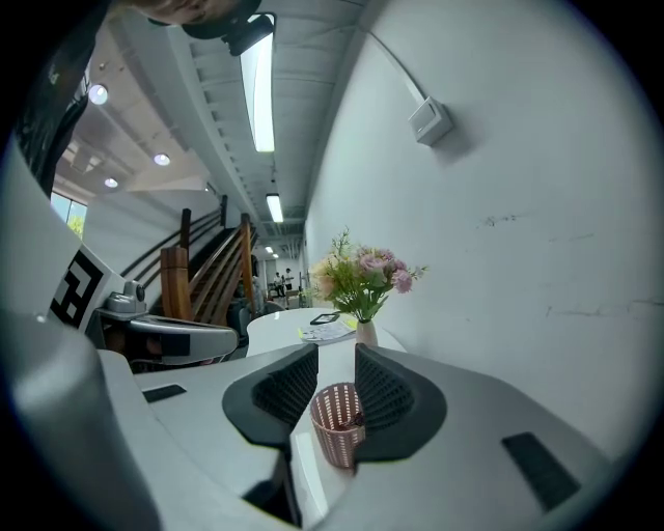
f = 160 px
The point at <442, 336> is less than 50 centimeters from camera, true? Answer yes or no.
Answer: Yes
Can you tell how far the point at <255, 221> is from the camera? Give it in centimetres.
Answer: Approx. 372.9 centimeters
Compute the depth of the point at <232, 188> in camera coordinates. Give it in centimetres.
Answer: Approx. 223.9 centimeters
